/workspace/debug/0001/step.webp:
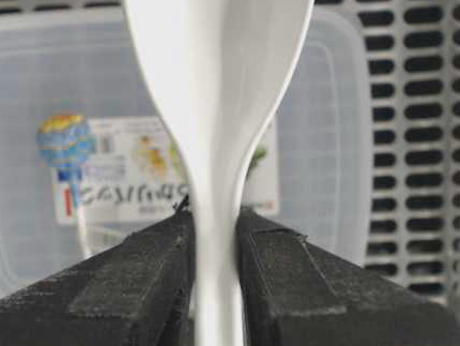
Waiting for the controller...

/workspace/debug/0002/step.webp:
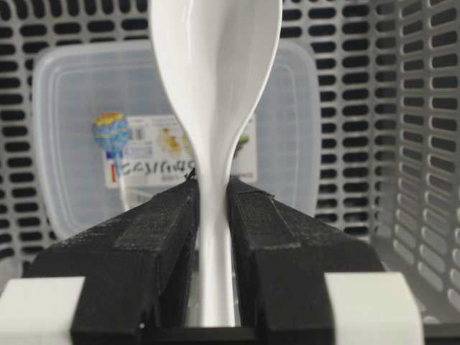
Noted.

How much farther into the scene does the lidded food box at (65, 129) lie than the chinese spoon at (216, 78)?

roughly 17.0 cm

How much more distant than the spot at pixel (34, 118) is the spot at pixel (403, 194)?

roughly 7.1 cm

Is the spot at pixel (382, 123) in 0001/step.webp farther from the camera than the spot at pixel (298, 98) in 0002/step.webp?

yes

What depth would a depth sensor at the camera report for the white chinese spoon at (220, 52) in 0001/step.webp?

roughly 17.2 cm

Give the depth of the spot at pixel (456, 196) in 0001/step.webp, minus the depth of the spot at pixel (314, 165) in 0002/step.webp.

9.0 cm

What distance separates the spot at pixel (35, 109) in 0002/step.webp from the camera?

roughly 33.6 cm

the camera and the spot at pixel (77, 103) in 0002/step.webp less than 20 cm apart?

no

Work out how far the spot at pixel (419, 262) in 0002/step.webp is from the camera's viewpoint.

roughly 38.5 cm

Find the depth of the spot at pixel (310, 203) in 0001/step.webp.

roughly 35.7 cm

